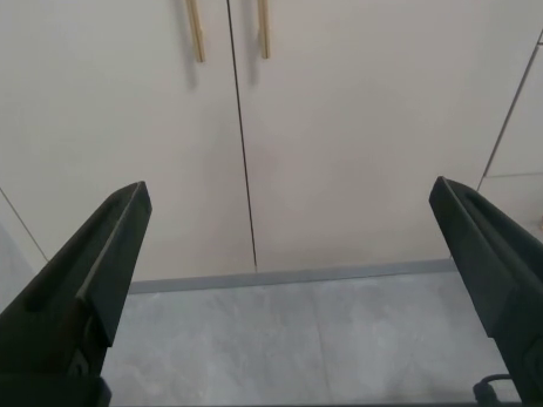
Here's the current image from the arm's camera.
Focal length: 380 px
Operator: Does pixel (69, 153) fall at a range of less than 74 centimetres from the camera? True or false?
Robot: true
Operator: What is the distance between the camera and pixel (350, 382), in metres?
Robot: about 0.729 metres
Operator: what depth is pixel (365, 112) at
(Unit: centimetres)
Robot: about 56.8 centimetres
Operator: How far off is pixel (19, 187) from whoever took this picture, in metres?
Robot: about 0.588 metres
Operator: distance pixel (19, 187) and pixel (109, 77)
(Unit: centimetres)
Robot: about 24.6 centimetres
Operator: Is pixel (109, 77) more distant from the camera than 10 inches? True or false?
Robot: true
